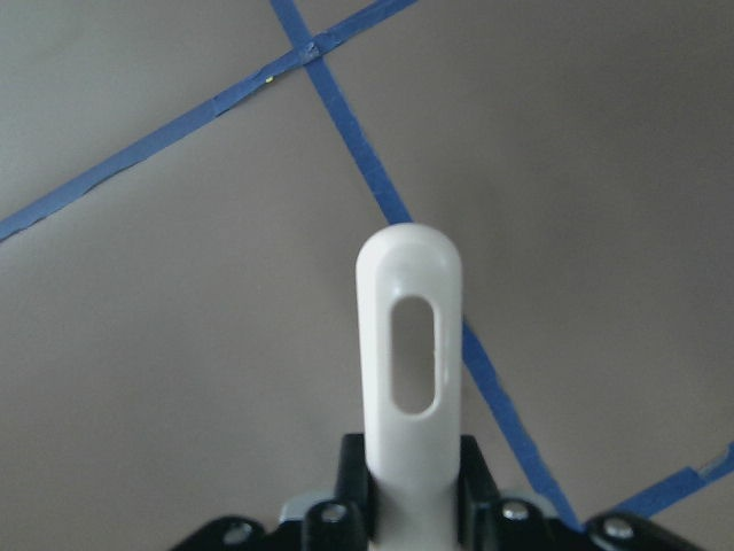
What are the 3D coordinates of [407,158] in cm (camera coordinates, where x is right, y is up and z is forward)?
(1.7, 5.2, 23.6)

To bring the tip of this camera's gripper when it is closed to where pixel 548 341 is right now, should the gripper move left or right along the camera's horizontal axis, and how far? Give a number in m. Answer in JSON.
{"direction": "right", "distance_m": 0.063}

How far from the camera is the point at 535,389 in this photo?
221 mm

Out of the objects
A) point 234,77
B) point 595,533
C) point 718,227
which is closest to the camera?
point 595,533

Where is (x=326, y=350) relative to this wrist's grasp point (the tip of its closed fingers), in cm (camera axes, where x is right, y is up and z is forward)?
(-3.1, 2.6, 7.1)

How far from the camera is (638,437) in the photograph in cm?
21.5

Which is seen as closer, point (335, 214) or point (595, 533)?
point (595, 533)

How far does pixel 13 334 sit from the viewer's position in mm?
246

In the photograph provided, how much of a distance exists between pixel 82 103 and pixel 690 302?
28.9cm

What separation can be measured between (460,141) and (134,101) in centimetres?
15.5

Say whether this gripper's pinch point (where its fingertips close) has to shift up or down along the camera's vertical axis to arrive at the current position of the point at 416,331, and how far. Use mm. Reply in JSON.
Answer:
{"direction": "up", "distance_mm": 35}

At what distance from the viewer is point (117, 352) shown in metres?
0.24

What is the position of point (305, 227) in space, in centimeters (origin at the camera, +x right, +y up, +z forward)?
(-2.8, 2.2, 23.8)

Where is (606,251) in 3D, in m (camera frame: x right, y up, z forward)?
(0.100, 0.011, 0.224)

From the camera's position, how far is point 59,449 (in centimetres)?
23.8

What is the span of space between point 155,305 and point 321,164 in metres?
0.10

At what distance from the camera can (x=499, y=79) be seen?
9.28 inches

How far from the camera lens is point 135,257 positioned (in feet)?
0.80

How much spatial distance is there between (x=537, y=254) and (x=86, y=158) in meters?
0.21

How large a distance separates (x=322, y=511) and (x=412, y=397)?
11.5 cm

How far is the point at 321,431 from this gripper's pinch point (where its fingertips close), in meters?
0.07

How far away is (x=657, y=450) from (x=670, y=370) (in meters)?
0.03

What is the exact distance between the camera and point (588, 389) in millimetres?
219

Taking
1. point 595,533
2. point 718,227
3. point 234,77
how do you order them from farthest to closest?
point 234,77, point 718,227, point 595,533

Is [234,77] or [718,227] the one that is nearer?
[718,227]

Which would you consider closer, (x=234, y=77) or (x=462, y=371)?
(x=462, y=371)

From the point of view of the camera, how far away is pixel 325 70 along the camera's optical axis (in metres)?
0.24
